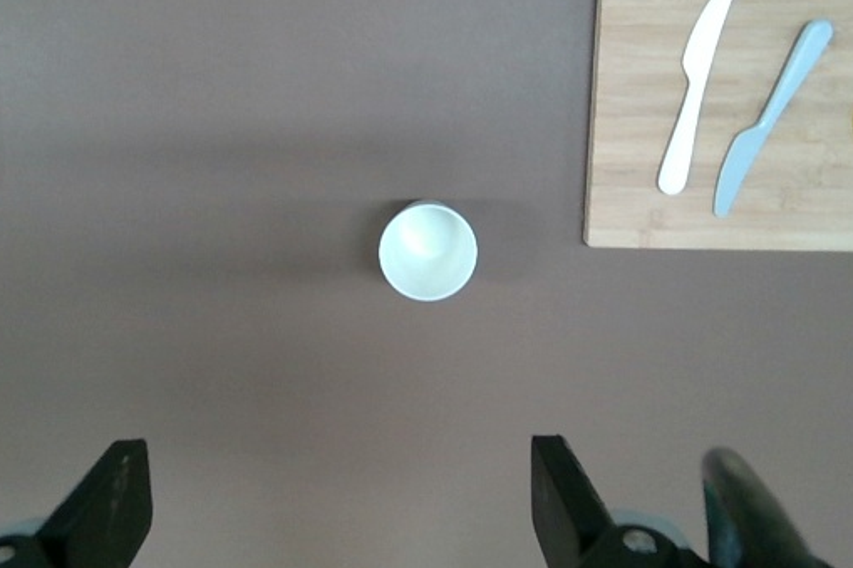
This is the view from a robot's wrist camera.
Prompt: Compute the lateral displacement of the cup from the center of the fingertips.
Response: 5.7 cm right

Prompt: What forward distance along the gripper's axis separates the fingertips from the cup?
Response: 41.3 cm

